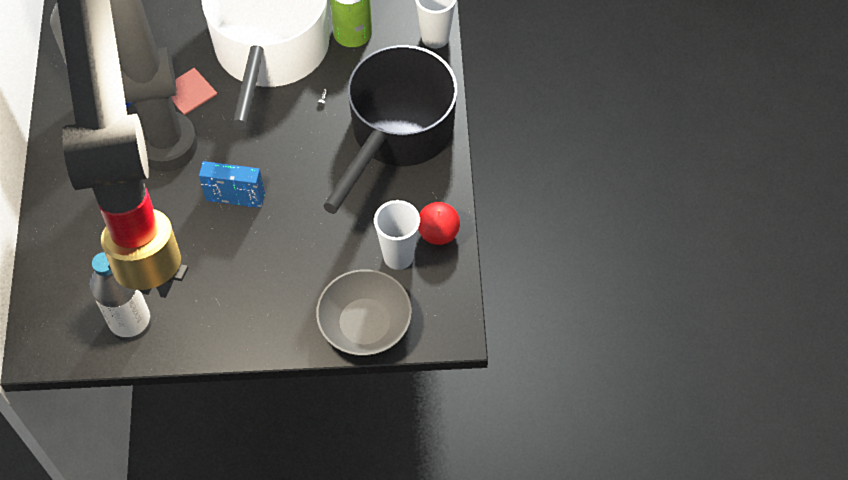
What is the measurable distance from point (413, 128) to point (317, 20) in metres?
0.230

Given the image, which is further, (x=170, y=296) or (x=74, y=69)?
(x=170, y=296)

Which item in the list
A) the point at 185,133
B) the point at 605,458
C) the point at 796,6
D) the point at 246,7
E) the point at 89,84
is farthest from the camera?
the point at 796,6

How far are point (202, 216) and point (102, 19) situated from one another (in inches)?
25.16

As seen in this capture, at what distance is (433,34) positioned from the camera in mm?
2159

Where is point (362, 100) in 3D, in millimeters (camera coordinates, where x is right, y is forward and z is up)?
(-101, 2140, 228)

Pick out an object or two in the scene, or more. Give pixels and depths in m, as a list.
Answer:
- pot [398,106]: 2.135 m
- cup [397,226]: 1.972 m

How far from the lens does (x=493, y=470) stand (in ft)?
9.001

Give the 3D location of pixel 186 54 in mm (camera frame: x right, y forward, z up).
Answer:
(-398, 2193, 311)

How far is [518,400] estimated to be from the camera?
111.01 inches

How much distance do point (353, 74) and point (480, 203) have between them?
41.33 inches

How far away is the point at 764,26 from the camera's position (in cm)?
331.1

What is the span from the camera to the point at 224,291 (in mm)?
1976

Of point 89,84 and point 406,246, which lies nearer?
point 89,84

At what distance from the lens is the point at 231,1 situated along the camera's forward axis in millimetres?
2218

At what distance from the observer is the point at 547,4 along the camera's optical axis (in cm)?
334.8

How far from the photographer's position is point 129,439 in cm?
278.0

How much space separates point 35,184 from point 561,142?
143.7 cm
